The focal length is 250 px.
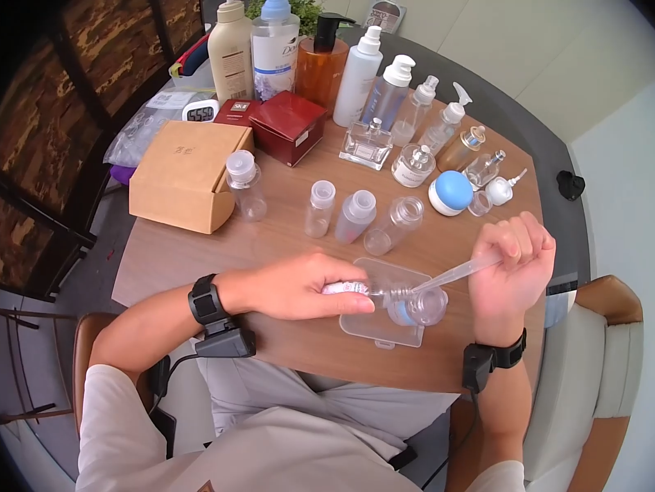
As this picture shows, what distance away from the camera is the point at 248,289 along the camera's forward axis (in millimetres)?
242

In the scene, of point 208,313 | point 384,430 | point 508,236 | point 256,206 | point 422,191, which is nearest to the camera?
point 508,236

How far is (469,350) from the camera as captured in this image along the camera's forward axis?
0.740ft

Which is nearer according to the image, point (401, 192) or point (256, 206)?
point (256, 206)

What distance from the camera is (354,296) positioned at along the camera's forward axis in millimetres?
217

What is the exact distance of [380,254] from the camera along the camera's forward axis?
1.090 ft

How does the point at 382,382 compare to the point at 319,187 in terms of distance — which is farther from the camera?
the point at 382,382

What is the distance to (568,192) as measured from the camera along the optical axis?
1352mm

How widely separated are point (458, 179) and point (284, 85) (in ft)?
0.972

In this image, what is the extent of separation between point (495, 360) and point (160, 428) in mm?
722

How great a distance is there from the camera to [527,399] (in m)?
0.215

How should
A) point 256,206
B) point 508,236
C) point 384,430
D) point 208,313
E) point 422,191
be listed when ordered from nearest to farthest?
1. point 508,236
2. point 208,313
3. point 256,206
4. point 422,191
5. point 384,430

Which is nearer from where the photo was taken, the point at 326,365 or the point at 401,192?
the point at 326,365

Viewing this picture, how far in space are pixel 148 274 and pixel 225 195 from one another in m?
0.157

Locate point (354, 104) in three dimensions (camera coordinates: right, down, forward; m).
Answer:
(0.037, -0.220, 0.345)

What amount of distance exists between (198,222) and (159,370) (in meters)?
0.442

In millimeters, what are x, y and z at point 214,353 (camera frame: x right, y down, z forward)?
(-126, 113, 238)

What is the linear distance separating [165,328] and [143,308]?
4.4cm

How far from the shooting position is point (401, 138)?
0.380m

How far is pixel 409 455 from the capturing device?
37.0 centimetres

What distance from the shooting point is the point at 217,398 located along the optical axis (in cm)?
42.6

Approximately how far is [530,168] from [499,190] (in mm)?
217

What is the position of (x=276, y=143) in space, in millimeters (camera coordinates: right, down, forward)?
(-69, -138, 314)
